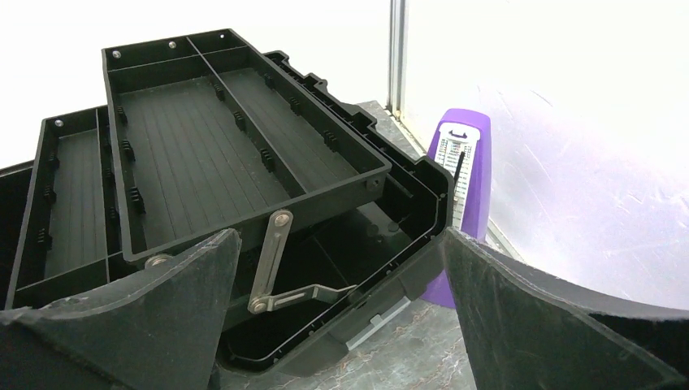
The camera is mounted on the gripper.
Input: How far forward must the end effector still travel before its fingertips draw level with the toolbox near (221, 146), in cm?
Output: 13
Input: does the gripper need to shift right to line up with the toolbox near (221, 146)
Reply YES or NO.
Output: NO
